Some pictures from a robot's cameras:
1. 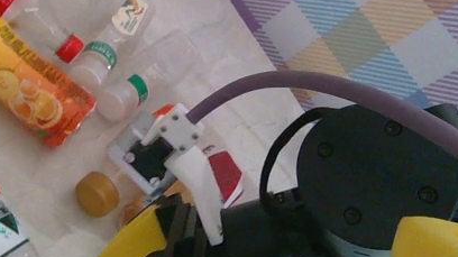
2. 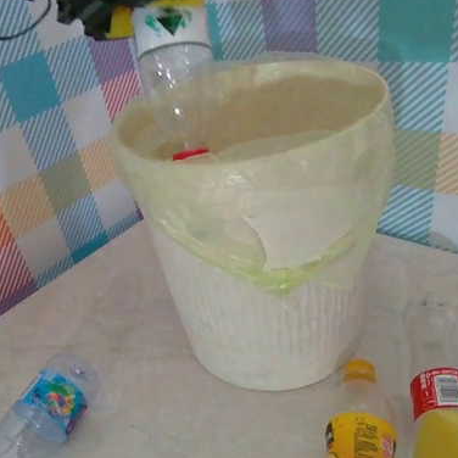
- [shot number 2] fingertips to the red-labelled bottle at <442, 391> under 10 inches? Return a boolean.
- False
